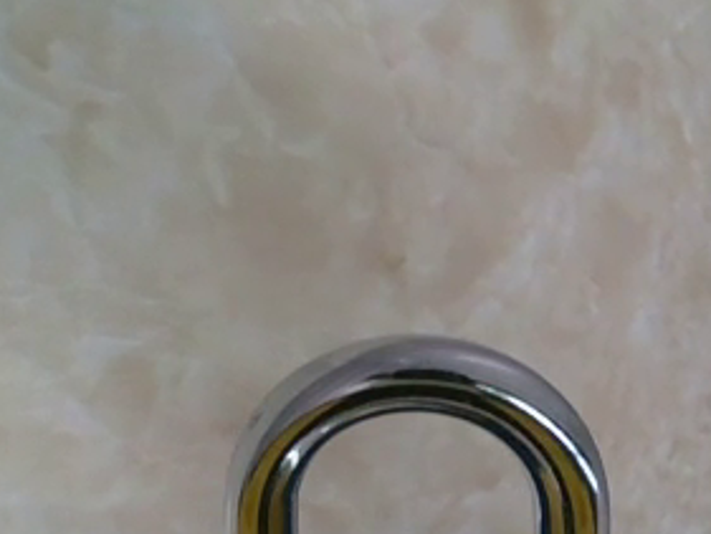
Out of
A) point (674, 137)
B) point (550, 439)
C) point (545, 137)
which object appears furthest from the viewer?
point (674, 137)

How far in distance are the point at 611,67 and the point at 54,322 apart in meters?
0.30

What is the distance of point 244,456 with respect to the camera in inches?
3.08

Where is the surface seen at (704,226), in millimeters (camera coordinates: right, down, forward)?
(198, -23, 556)

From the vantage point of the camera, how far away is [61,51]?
269mm

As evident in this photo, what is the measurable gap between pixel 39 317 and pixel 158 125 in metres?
0.07

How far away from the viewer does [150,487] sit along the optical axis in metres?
0.30

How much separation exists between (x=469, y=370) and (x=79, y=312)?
0.22 m

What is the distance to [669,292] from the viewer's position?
20.95 inches

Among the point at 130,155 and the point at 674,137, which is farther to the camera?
the point at 674,137

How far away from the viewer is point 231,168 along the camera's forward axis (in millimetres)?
312

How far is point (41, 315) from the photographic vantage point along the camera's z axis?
27.0 centimetres

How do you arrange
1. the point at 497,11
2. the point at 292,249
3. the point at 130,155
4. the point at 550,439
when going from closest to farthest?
the point at 550,439 < the point at 130,155 < the point at 292,249 < the point at 497,11

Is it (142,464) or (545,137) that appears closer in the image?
(142,464)

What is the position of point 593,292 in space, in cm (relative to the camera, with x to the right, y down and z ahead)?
(11.4, 1.2, 47.4)

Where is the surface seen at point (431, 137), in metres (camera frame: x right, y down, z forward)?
(0.029, -0.048, 0.379)

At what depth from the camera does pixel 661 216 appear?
516 mm

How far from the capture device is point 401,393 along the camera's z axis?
0.248ft

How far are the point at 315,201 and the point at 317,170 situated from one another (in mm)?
10

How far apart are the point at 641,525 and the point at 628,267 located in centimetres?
14.7

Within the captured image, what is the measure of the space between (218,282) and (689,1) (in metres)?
0.33

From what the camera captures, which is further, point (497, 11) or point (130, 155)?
point (497, 11)

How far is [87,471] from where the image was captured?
0.928 feet
